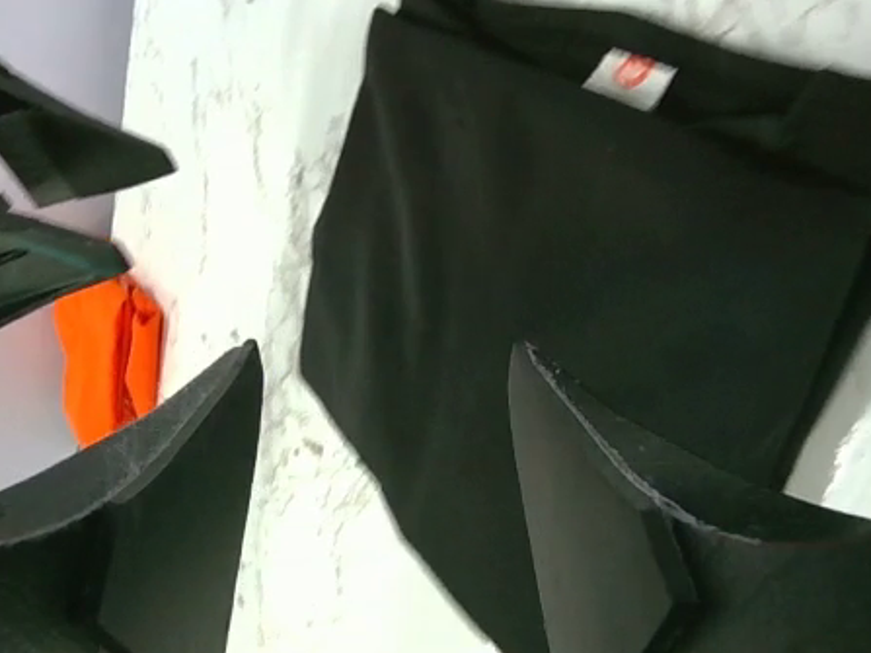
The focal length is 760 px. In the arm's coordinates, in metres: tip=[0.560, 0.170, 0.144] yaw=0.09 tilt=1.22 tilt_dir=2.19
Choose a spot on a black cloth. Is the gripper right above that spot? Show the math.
Black cloth: pixel (698, 248)
Where the gripper would land: (670, 350)
Gap right in the image ≈ 0.008 m
Gap up in the image ≈ 0.027 m
Image right, in the arm's axes = (cos(yaw), sin(yaw)) = (cos(0.09), sin(0.09)) = (0.996, 0.090)
Image up, in the arm's axes = (-sin(yaw), cos(yaw)) = (-0.090, 0.996)
Move = gap right * image right + gap up * image up = 0.008 * (0.996, 0.090) + 0.027 * (-0.090, 0.996) = (0.006, 0.028) m
Target = tip + move = (0.560, 0.170) + (0.006, 0.028) = (0.566, 0.198) m
Distance to move = sqrt(0.006^2 + 0.028^2) = 0.029 m
Lined up (within 0.02 m)? 0.029 >= 0.02, so no
